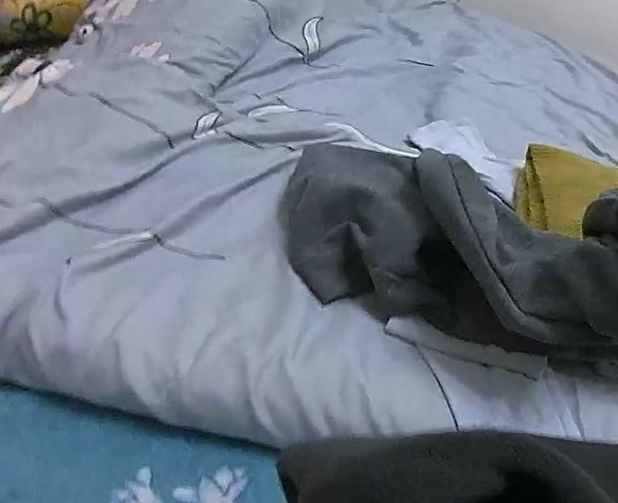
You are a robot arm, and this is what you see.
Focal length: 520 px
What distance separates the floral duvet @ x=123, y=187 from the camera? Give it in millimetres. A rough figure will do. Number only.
428
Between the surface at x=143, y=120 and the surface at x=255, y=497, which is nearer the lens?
surface at x=255, y=497
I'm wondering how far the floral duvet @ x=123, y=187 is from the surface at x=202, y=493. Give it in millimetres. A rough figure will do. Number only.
263
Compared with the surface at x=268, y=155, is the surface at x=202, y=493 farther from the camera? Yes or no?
no
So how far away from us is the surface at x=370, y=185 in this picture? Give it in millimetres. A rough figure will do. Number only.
364
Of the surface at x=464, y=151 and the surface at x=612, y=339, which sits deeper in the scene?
surface at x=464, y=151
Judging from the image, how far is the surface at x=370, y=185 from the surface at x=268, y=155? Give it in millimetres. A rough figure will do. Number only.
155
